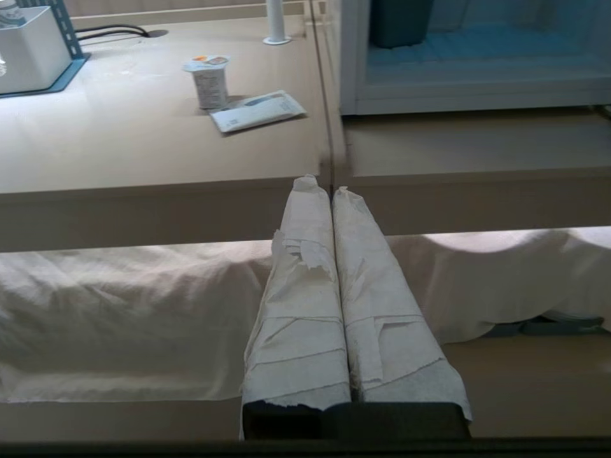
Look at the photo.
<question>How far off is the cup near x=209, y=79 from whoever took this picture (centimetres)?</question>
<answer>about 58.5 cm</answer>
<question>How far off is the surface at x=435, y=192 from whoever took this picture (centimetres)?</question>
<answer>about 49.4 cm</answer>
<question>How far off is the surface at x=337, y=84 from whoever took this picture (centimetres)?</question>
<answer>about 53.7 cm</answer>
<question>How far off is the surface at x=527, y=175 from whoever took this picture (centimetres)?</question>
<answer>about 47.8 cm</answer>
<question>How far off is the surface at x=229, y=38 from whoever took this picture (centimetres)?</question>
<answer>about 87.8 cm</answer>
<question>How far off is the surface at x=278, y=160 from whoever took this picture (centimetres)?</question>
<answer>about 49.7 cm</answer>
